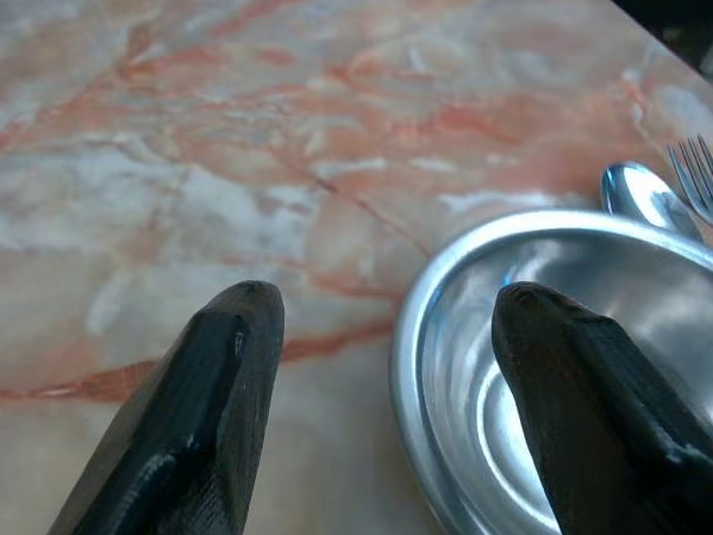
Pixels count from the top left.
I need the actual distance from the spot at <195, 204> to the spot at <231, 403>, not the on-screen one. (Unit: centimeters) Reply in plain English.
Straight-line distance, the spot at <195, 204> to the spot at <231, 403>: 18 centimeters.
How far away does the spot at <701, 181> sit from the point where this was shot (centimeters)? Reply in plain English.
From the lens, the spot at <701, 181> is about 24 centimeters away.
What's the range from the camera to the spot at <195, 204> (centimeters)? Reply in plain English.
In camera coordinates, the spot at <195, 204> has a depth of 23 centimeters.
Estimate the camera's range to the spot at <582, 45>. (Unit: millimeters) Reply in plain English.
From the lens, the spot at <582, 45> is about 327 millimeters away.
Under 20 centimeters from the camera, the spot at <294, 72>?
no
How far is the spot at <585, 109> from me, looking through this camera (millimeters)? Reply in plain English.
The spot at <585, 109> lies at roughly 279 millimeters from the camera.
